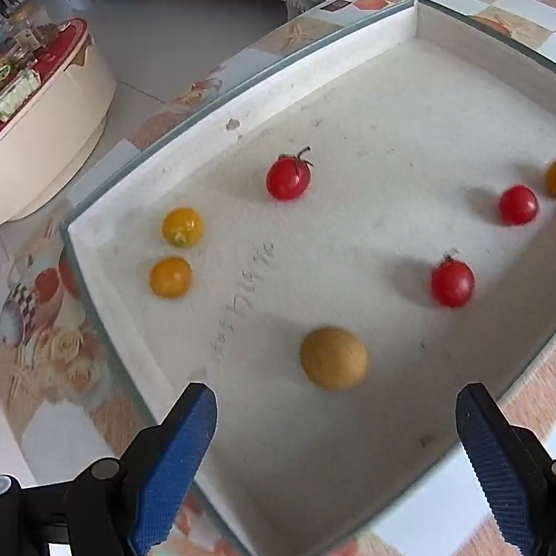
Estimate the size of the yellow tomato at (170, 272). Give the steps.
True size ≈ 2.0 cm
Edges: (170, 256), (170, 298)
Apparent size = 298 - 256 = 42 px
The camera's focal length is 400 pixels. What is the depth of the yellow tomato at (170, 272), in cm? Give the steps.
Depth = focal length · true size / apparent size = 400 · 2.0 / 42 = 19.0 cm
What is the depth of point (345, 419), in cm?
15.9
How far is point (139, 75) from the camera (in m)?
1.258
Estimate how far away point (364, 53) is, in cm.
24.9
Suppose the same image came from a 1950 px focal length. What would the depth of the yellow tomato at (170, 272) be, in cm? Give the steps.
Depth = focal length · true size / apparent size = 1950 · 2.0 / 42 = 92.9 cm
